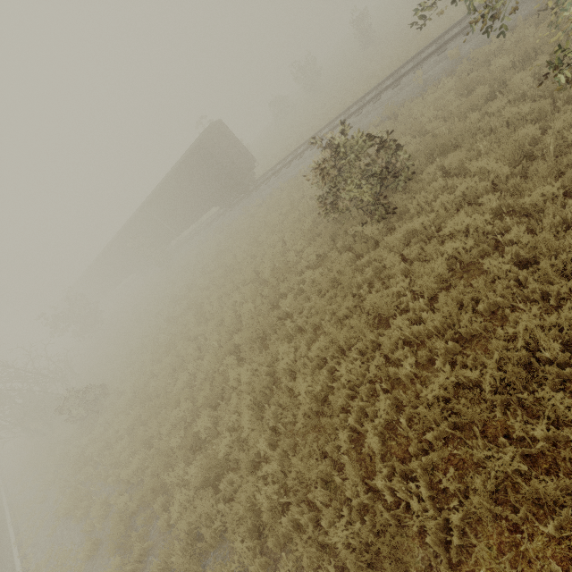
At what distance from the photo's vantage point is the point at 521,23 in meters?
9.72

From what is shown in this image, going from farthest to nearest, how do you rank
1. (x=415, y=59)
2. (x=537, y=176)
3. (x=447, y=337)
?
(x=415, y=59) > (x=537, y=176) > (x=447, y=337)

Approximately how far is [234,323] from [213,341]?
107 cm

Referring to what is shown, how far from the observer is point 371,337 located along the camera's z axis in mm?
5996

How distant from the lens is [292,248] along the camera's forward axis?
11.5 metres

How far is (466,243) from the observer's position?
20.3 ft

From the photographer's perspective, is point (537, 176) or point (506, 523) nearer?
point (506, 523)

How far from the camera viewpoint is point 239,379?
8.46 m

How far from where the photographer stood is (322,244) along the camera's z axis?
34.8ft

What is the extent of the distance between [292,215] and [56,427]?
2029cm

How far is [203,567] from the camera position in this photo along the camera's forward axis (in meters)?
5.62

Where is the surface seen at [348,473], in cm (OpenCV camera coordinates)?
(100, 301, 460)

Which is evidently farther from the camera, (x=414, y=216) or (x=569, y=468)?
(x=414, y=216)

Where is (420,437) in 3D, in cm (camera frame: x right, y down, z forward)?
(217, 245, 462)

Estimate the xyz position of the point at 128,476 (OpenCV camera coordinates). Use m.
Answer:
(-4.98, 6.03, 9.03)

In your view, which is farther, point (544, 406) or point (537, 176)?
point (537, 176)

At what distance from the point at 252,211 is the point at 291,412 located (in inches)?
587

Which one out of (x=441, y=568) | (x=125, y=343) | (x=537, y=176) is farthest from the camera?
(x=125, y=343)

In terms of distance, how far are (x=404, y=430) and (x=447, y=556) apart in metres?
1.57

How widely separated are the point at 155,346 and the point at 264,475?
10.7 meters

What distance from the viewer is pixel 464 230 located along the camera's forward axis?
6004 mm

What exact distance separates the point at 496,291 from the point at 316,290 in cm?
473
